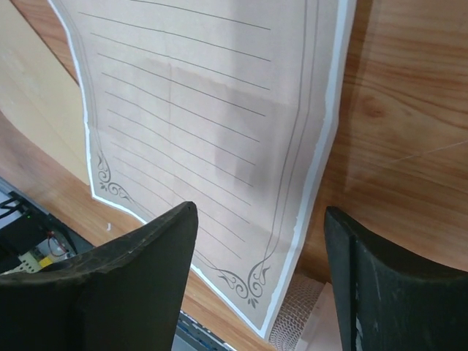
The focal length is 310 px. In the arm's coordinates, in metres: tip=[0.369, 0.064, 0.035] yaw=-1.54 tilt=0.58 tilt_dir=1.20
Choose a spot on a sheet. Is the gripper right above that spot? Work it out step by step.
Sheet: pixel (209, 73)
Going straight down, the gripper lands at: (266, 203)
Offset right in the picture ~ -0.040 m
Offset up in the picture ~ 0.052 m
Picture right, in the arm's axes = (cos(yaw), sin(yaw)) = (cos(-1.54), sin(-1.54)) = (0.031, -1.000)
Picture up, in the arm's axes = (-sin(yaw), cos(yaw)) = (1.000, 0.031)
Move = offset right * picture right + offset up * picture up = -0.040 * (0.031, -1.000) + 0.052 * (1.000, 0.031) = (0.051, 0.042) m
New position = tip + move = (0.369, 0.064) + (0.051, 0.042) = (0.420, 0.106) m
Distance to move = sqrt(0.051**2 + 0.042**2) = 0.066 m
Lined up (within 0.02 m)? 0.066 >= 0.02, so no
